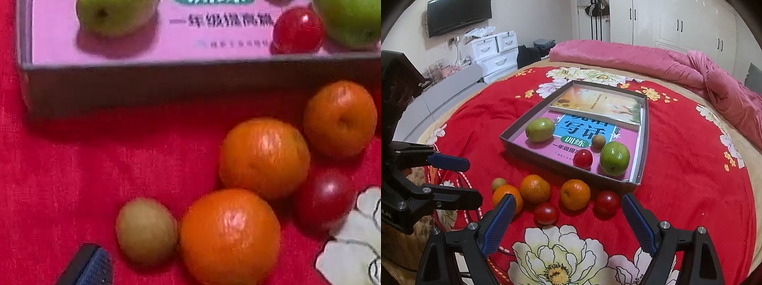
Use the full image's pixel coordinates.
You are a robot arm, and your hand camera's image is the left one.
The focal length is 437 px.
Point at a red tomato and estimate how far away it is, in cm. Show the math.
Pixel: (298, 29)
Endpoints: (273, 29), (323, 29)
Size in pixels = 323 − 273 = 50 px
Actual size ≈ 2.7 cm
Depth = focal length × actual size ÷ size in pixels = 437 × 2.7 ÷ 50 = 23.6 cm
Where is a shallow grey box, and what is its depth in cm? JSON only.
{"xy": [202, 74], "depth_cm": 19.0}
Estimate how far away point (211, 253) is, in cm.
15.7
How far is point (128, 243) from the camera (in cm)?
16.3
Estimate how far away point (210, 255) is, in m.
0.157
